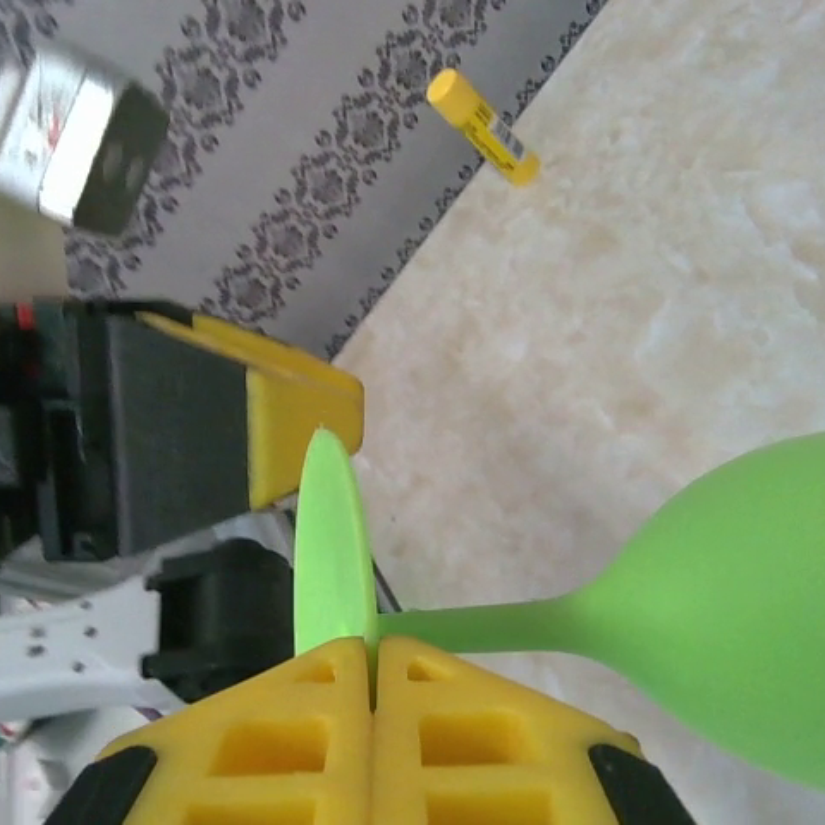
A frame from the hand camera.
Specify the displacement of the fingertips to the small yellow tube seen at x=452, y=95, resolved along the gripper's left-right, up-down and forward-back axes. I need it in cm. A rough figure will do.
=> 6 centimeters to the right, 7 centimeters up and 44 centimeters forward in the hand's frame.
